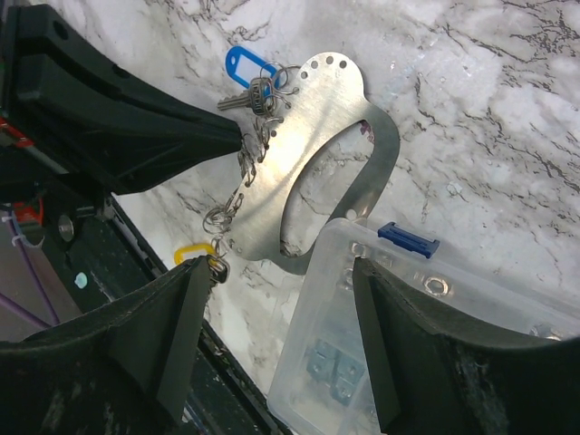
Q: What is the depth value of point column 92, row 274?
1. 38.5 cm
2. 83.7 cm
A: 1. 38.5 cm
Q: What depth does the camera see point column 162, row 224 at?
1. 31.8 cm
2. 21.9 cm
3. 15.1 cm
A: 1. 31.8 cm
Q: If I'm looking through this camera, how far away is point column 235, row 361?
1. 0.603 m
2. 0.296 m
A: 2. 0.296 m
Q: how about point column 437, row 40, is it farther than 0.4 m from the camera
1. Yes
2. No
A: 2. No
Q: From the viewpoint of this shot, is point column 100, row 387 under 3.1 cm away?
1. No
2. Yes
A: 1. No
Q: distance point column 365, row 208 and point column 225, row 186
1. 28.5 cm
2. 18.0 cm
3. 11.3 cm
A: 3. 11.3 cm
